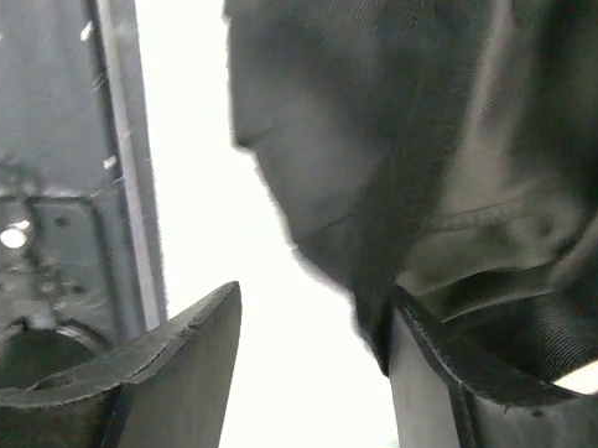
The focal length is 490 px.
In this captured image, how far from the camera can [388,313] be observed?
0.13m

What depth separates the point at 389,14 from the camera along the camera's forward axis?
0.566 ft

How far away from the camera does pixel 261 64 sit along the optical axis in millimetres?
195

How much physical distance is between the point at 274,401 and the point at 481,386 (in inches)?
10.41

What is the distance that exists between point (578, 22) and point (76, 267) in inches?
9.95

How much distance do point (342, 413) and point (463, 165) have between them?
0.662 ft

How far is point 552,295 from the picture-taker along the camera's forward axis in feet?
0.66

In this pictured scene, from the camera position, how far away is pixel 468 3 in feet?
0.54

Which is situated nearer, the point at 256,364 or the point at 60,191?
the point at 60,191

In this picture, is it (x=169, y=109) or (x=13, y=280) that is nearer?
(x=169, y=109)

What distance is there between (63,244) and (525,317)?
0.723 ft

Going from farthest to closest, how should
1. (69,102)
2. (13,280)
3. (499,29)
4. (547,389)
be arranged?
(13,280)
(69,102)
(499,29)
(547,389)

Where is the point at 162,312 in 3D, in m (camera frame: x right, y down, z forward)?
(-0.078, 0.051, 0.282)

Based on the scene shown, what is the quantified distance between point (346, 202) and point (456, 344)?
115 mm

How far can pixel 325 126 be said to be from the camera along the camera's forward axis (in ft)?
0.64

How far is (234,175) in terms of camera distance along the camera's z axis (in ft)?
0.79

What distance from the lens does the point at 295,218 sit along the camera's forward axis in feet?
0.73

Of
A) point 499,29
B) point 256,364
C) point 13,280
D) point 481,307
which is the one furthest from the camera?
point 256,364

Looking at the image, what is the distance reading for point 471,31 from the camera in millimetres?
166

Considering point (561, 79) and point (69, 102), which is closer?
point (561, 79)

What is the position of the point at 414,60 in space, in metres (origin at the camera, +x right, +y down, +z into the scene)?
(0.042, -0.060, 0.176)

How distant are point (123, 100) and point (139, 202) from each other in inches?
2.00

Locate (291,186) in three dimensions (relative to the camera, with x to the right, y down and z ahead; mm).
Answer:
(-3, -16, 213)
